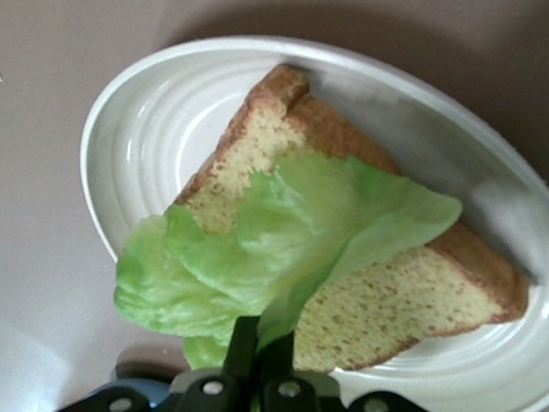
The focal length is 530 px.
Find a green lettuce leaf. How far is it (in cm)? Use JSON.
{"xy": [321, 216], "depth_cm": 15.2}
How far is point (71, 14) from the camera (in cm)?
20.4
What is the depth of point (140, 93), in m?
0.19
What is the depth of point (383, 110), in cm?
16.3
